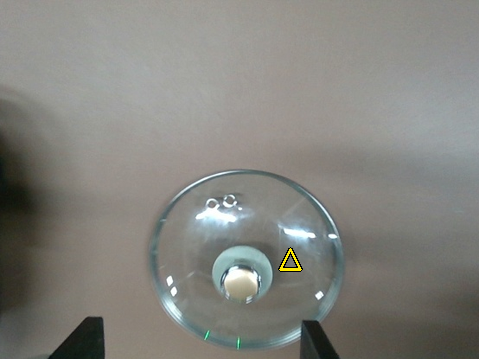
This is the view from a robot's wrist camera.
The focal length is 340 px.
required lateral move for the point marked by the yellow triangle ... right
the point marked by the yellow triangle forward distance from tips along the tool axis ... 256 mm
